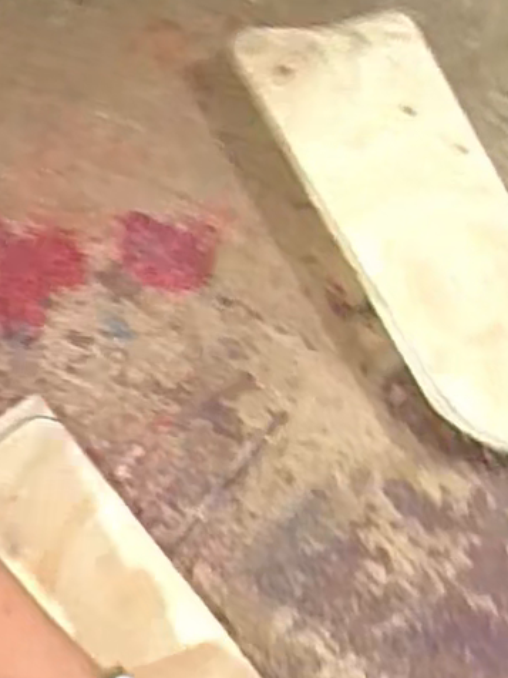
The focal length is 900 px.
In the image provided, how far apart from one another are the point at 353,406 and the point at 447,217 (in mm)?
167

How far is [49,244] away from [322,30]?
0.29 m

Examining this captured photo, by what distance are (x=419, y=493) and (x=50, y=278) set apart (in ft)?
1.09

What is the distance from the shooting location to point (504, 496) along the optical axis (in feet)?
2.07

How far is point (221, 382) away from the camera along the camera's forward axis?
26.65 inches

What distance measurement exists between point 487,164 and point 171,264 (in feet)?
0.87

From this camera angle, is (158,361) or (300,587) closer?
(300,587)

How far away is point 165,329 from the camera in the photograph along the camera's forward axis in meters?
0.70

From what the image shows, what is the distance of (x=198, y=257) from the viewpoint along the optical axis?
731 millimetres

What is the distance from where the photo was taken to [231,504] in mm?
632

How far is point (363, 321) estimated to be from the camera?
70.4 cm

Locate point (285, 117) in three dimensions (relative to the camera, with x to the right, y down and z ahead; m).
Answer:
(0.026, -0.181, 0.759)

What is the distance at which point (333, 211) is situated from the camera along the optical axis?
0.71 meters

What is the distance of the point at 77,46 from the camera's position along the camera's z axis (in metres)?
0.85

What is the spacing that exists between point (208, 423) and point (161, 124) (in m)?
0.28

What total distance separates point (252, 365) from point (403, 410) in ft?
0.39

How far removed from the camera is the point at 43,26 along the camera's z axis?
0.86 metres

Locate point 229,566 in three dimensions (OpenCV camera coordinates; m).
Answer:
(-0.017, 0.156, 0.609)

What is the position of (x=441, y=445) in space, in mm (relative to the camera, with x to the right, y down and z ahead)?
(136, 78, 650)
